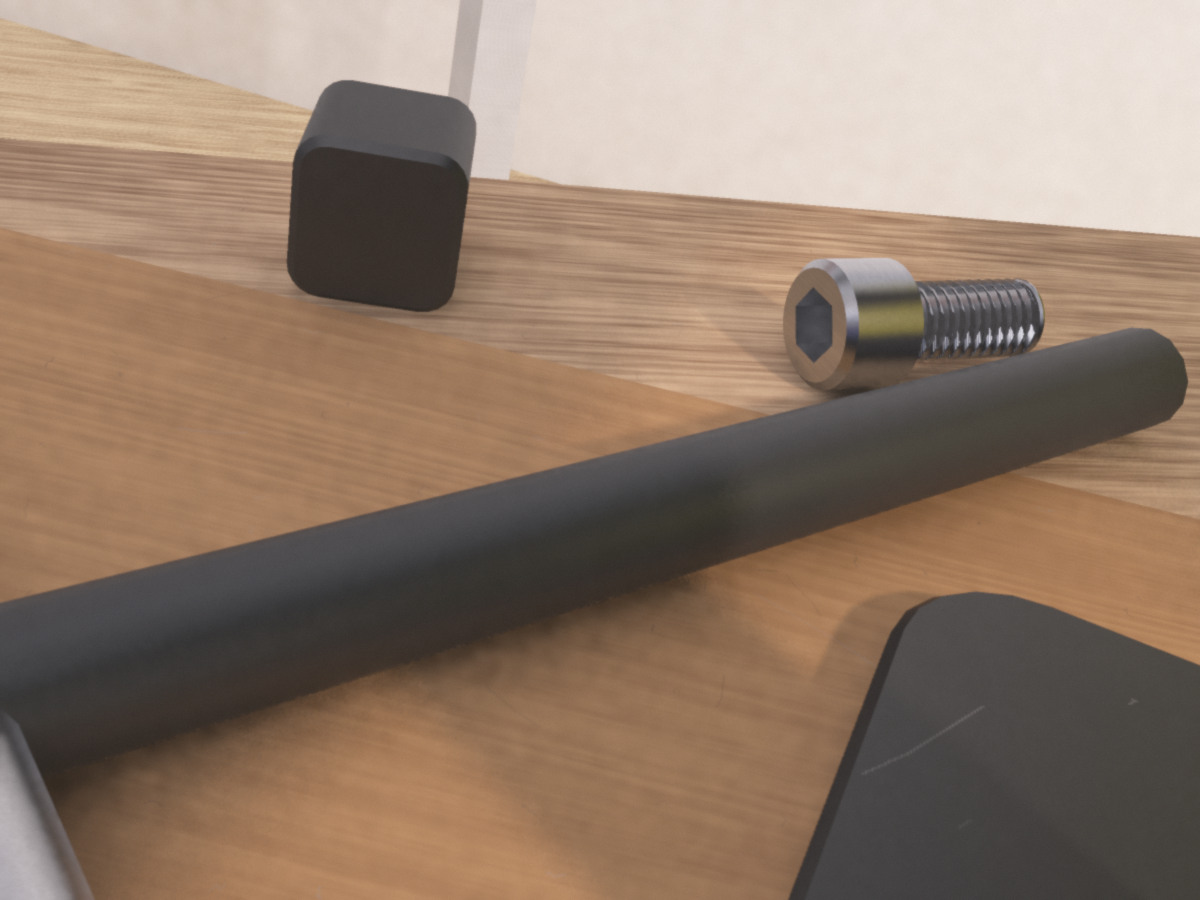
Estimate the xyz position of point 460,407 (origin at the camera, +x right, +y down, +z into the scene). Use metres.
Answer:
(-0.030, -0.009, 0.288)

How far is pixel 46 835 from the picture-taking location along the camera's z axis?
0.16 m

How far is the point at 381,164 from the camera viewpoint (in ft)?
0.97

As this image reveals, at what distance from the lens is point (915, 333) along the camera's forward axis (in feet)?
1.02

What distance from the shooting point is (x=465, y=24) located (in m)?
1.84

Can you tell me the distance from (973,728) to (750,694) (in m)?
0.04

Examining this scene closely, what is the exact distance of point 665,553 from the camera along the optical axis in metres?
0.23

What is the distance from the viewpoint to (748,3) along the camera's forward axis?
2.34 metres

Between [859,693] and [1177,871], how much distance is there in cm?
5.7

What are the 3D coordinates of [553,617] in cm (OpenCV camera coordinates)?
(-0.8, 3.0, 23.8)

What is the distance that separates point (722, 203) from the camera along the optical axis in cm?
40.9

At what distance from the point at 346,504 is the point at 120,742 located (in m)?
0.08

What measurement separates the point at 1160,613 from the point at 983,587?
0.123ft

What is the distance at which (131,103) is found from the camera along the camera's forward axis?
8.358 feet

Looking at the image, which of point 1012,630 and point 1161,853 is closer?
point 1161,853

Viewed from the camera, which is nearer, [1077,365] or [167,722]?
[167,722]

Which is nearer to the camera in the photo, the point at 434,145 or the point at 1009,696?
the point at 1009,696

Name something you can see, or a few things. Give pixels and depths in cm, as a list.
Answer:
- plug (380, 196): 30.1 cm
